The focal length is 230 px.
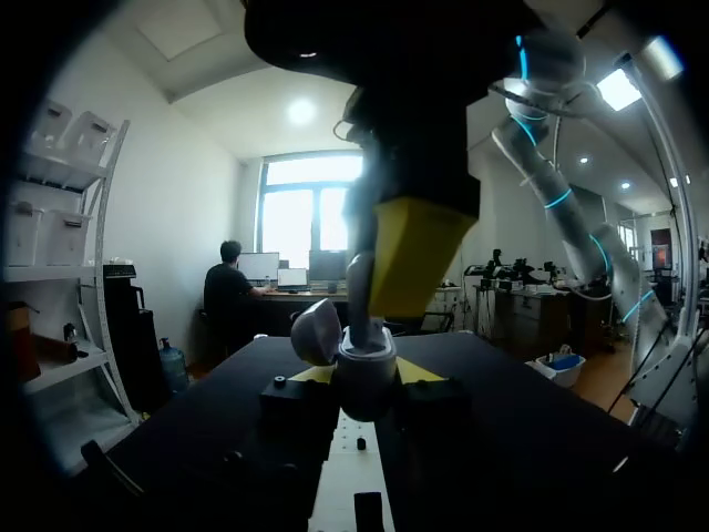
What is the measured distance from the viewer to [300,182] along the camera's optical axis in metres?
2.890

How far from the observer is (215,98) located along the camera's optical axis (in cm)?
138.0

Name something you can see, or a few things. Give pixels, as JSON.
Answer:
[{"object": "white earbud case", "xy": [367, 386]}]

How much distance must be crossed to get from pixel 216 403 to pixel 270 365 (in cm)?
19.4

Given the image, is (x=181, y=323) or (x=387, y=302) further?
(x=181, y=323)

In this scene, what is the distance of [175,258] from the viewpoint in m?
1.634

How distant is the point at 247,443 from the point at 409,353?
42.8cm

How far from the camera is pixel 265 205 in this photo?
2.899 meters

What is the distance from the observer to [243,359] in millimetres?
478

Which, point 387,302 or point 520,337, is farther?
point 520,337

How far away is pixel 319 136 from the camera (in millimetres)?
2483

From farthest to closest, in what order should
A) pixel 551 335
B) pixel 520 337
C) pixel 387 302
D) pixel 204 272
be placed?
1. pixel 204 272
2. pixel 520 337
3. pixel 551 335
4. pixel 387 302

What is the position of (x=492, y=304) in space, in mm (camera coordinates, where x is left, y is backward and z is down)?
(-1289, -2099, 335)

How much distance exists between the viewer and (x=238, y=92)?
4.676ft

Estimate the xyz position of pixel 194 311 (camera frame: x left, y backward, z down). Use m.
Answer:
(1.737, -1.885, 0.415)

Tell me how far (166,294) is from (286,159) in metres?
2.284

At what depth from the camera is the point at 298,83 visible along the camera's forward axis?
1.517 m

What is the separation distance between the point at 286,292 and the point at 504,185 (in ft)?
9.754
